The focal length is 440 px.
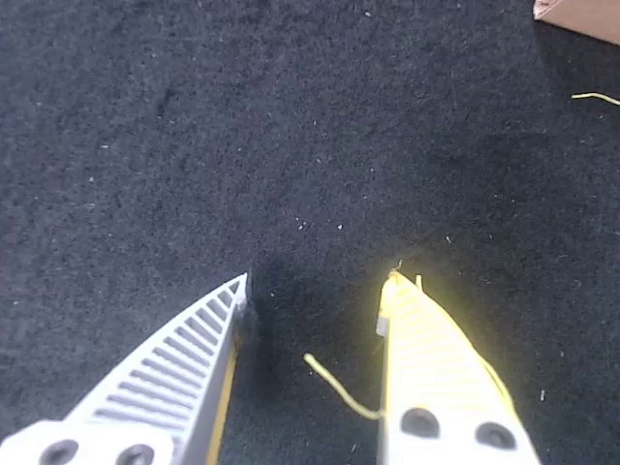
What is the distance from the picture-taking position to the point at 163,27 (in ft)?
0.45

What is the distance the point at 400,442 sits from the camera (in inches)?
2.84

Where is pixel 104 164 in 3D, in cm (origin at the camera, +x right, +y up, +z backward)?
(-5.8, 1.9, -13.3)

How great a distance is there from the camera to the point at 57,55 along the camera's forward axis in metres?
0.13

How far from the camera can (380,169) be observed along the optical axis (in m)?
0.14

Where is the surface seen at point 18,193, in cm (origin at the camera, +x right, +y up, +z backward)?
(-8.2, 1.0, -13.0)

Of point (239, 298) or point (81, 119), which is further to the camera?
point (81, 119)

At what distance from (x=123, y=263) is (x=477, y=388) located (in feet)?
0.33

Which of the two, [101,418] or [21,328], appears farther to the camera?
[21,328]

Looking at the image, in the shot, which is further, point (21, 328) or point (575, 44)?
point (575, 44)

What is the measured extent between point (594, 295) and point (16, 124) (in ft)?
0.61

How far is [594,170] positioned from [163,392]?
0.15m

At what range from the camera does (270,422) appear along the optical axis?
0.13 metres

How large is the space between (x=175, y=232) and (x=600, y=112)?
145mm

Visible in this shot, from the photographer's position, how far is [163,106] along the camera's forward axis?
0.14m

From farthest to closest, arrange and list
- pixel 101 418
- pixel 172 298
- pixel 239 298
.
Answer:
pixel 172 298 → pixel 239 298 → pixel 101 418

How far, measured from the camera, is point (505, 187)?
0.14 m

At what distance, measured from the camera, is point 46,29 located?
13.4 cm

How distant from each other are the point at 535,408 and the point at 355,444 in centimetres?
5.8

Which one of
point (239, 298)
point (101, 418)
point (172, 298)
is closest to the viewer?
point (101, 418)

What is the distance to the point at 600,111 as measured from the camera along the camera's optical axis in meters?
0.15

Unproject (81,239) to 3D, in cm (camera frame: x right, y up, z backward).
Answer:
(-6.4, -0.3, -13.1)

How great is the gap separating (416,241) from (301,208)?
3.8cm
